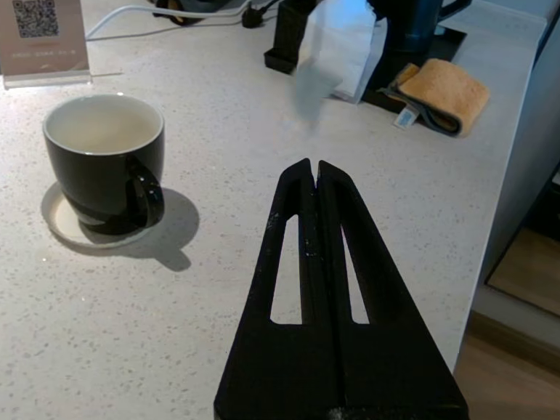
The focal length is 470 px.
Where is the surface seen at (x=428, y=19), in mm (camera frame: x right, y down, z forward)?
(247, -318, 782)

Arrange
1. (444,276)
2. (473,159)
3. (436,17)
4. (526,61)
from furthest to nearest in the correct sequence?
(526,61), (436,17), (473,159), (444,276)

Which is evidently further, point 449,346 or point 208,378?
point 449,346

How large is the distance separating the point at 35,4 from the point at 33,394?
0.444 m

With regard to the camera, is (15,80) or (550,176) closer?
(15,80)

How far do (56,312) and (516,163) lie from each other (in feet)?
3.488

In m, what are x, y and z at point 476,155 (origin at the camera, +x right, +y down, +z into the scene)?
(0.257, -0.072, 0.619)

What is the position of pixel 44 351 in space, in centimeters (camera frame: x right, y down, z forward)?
(-16.5, 9.9, 32.8)

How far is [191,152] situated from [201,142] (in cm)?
2.6

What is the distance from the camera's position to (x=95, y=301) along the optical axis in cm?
36.4

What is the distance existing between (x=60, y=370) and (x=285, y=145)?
0.343m

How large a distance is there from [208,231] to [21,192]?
0.599 ft

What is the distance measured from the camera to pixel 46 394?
30.6 centimetres

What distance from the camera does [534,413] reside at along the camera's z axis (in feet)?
4.504

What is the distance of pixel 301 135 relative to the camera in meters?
0.585

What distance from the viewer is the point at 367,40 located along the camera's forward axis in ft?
2.072

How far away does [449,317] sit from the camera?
402 mm

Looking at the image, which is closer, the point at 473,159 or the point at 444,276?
the point at 444,276

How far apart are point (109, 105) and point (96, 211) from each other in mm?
95

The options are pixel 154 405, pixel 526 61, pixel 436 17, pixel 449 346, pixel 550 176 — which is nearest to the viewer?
pixel 154 405

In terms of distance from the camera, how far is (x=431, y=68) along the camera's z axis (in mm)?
704

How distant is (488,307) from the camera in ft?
5.041

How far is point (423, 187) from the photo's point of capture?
0.542 m
